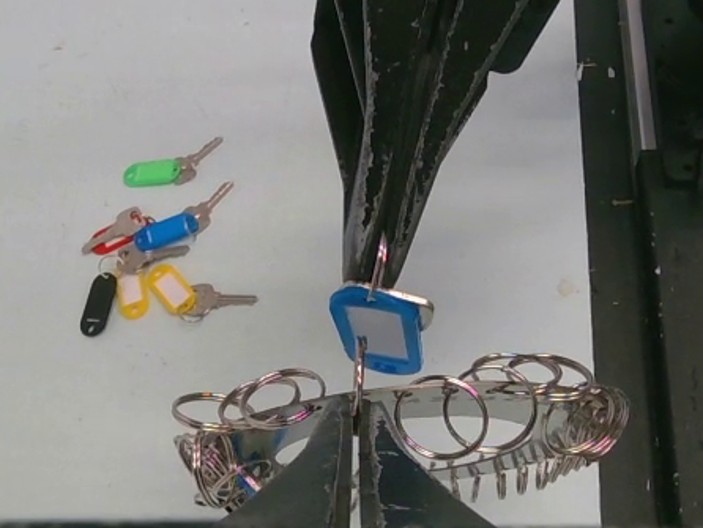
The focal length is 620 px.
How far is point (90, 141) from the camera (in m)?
0.518
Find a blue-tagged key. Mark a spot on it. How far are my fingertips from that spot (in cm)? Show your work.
Where the fingertips would meet: at (355, 413), depth ≈ 14.9 cm
Blue-tagged key: at (386, 319), depth ≈ 15.2 cm
Forward = object depth − fingertip depth = 15.2 − 14.9 = 0.3 cm
Right of the fingertips ≈ 0.8 cm
Down from the fingertips ≈ -2.3 cm
Distance = √(forward² + right² + down²) = √(0.3² + 0.8² + (-2.3)²) = 2.5 cm
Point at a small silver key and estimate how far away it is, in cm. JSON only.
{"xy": [134, 260], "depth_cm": 45.3}
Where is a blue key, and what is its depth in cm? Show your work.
Position in the image: (174, 229)
Opposite edges: (134, 243), (197, 222)
Size in pixels = √((197 − 134)² + (243 − 222)²) = 66 px
Real size ≈ 5.0 cm
Depth = focal length × real size / size in pixels = 620 × 5.0 / 66 = 47.0 cm
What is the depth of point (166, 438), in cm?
40.1
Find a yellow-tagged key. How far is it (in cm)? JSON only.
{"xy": [166, 281], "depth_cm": 44.5}
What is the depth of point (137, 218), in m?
0.473
